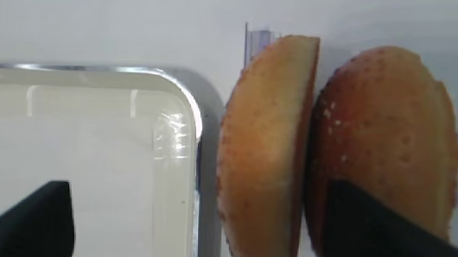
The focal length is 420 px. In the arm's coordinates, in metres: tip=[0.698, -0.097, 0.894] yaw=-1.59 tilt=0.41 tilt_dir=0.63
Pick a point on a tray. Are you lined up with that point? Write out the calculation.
Tray: pixel (9, 128)
Spot straight below the gripper: (208, 195)
Error right in the image ≈ -0.142 m
Error up in the image ≈ 0.013 m
Image right, in the arm's axes = (cos(yaw), sin(yaw)) = (cos(-1.59), sin(-1.59)) = (-0.019, -1.000)
Image up, in the arm's axes = (-sin(yaw), cos(yaw)) = (1.000, -0.019)
Move = error right · image right + error up · image up = -0.142 · (-0.019, -1.000) + 0.013 · (1.000, -0.019) = (0.016, 0.142) m
Goal = tip + move = (0.698, -0.097) + (0.016, 0.142) = (0.714, 0.045) m
Length of the move = √(0.016² + 0.142²) = 0.143 m
Lined up (within 0.02 m)? 0.143 ≥ 0.02, so no
